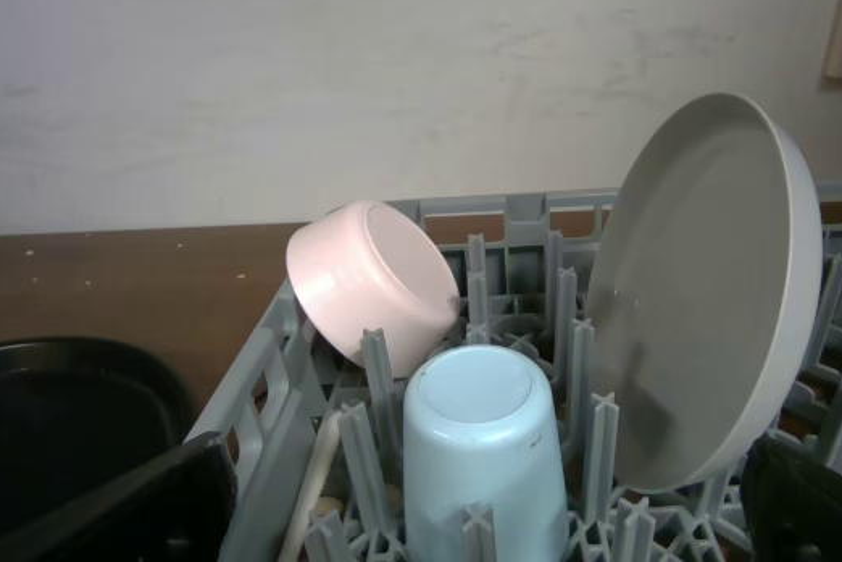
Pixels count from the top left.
What's the distance from my viewpoint to the light-blue cup?
(A) 7.4 inches (B) 16.0 inches

(A)

